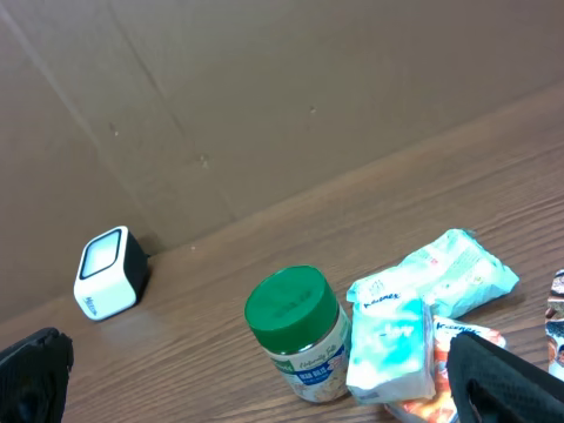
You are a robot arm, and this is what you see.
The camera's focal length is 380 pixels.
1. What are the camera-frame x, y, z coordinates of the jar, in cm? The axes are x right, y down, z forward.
(2.2, 8.2, 25.2)
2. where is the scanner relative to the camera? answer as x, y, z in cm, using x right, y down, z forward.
(-23.4, 9.4, 56.1)
